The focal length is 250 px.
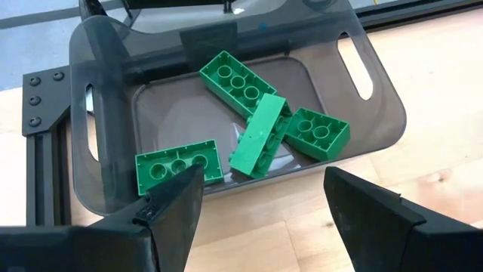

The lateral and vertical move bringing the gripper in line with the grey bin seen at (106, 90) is 12 cm left and 2 cm up.
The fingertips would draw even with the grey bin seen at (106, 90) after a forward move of 10 cm.
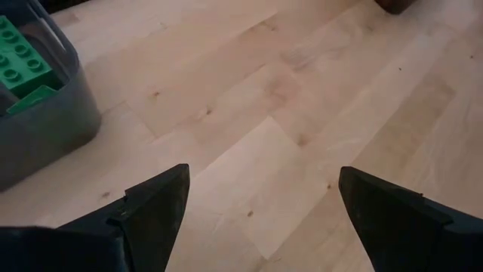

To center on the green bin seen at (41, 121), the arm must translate left.
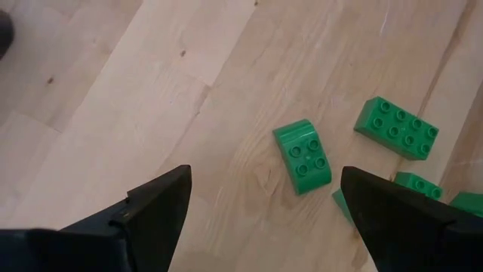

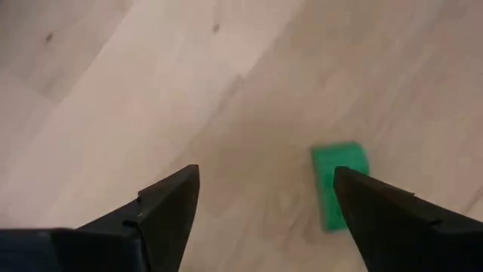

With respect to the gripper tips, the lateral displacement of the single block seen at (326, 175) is 5 cm right.
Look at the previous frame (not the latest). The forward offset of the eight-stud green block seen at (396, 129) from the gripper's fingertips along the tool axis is 11 cm.
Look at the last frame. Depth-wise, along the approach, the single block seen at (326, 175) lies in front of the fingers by 5 cm.
